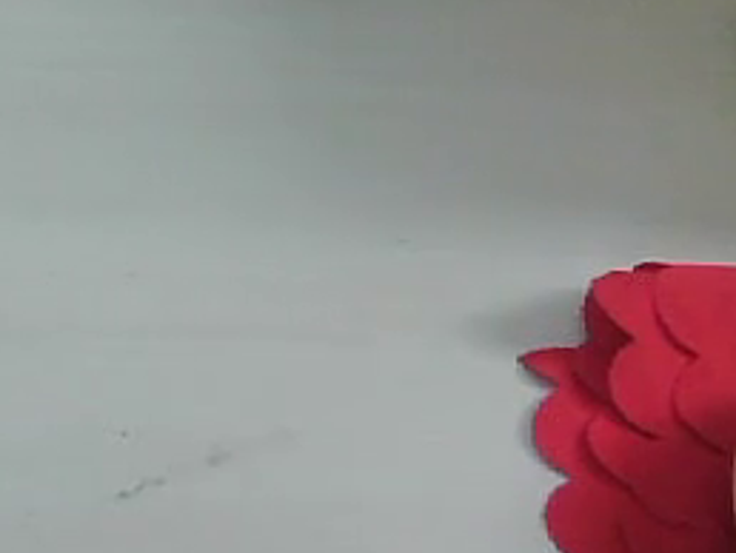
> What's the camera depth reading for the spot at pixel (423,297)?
Looks like 456 millimetres.
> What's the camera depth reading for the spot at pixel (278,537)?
Looks like 363 millimetres.
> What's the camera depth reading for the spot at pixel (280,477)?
Looks like 382 millimetres.
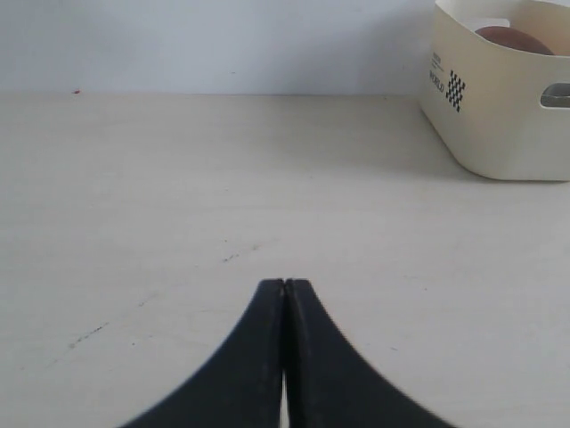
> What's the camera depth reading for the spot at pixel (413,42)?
Looks like 623 millimetres.
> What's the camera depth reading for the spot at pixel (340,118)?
Looks like 599 millimetres.
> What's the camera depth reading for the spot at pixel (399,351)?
Looks like 302 millimetres.
